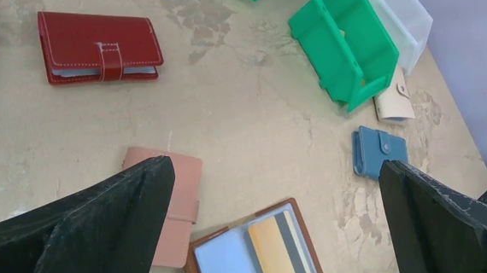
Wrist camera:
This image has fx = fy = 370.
please estimate depth for the card holder at 99,47
Give it in m. Answer: The camera is 0.357 m from the card holder at 99,47.
side-to-side offset of the card holder at 99,47 from fingertips
Give it in m. Answer: It comes to 0.183 m left.
